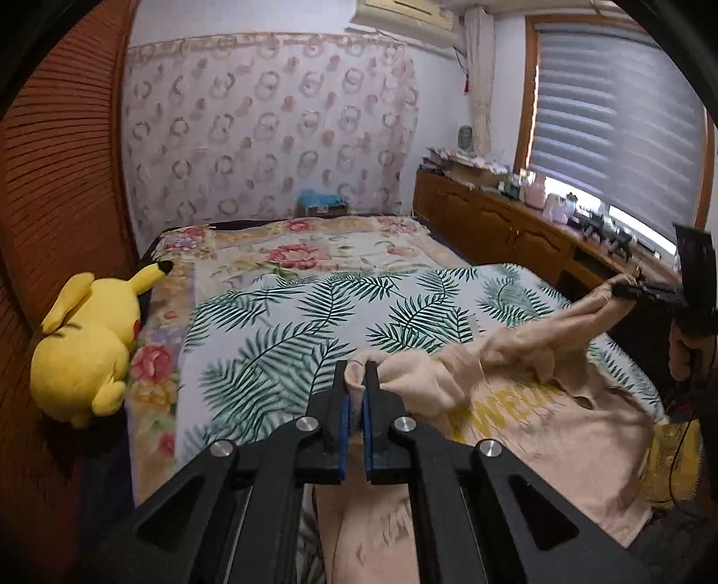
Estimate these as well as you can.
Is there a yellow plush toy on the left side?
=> Yes, there is.
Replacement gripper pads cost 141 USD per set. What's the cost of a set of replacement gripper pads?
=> A set of replacement gripper pads costs 141 USD.
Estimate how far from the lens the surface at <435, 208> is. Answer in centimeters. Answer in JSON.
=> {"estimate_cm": 211.4}
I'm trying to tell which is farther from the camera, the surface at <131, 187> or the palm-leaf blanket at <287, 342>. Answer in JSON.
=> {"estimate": "surface at <131, 187>"}
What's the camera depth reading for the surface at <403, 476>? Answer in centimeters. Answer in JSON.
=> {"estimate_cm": 6.3}
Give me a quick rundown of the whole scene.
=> It's a bedroom with a bed covered in floral and green leaf-print fabric, and a beige garment with yellow lettering is being handled in front. A yellow plush toy sits on the left, and a long wooden cabinet with assorted items runs under a window with a striped blind on the right. A patterned curtain hangs on the back wall below an air conditioner.
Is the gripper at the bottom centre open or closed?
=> Nearly closed, on the fabric.
